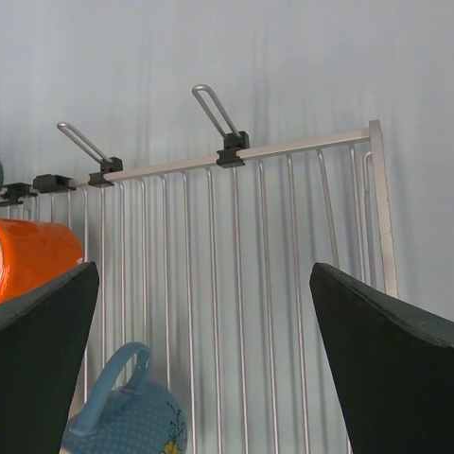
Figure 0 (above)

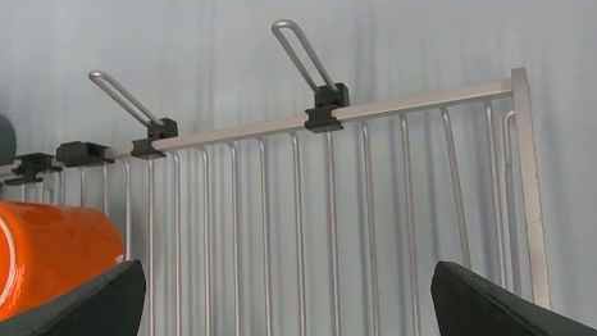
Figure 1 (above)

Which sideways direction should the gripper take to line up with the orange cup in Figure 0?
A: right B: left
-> B
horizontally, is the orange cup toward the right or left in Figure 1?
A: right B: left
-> B
